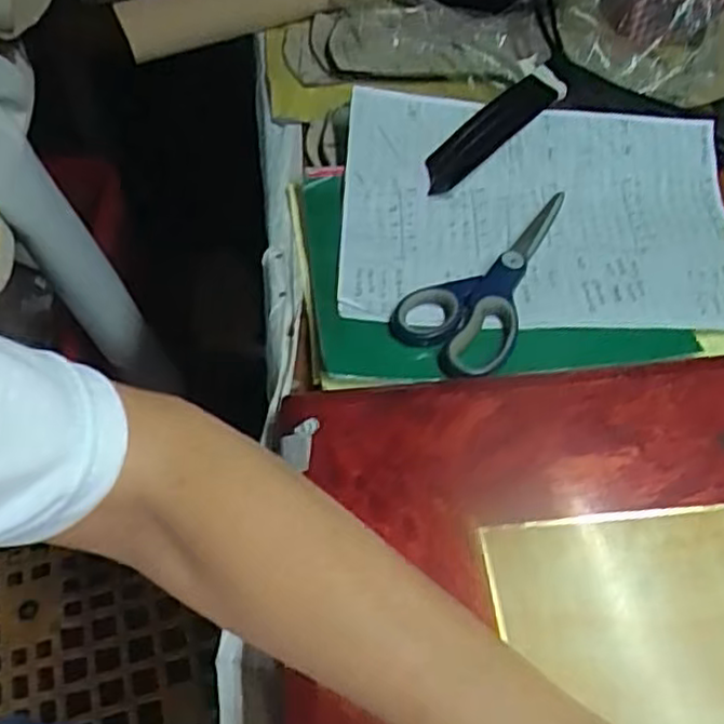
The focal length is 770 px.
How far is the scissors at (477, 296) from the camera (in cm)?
55.0
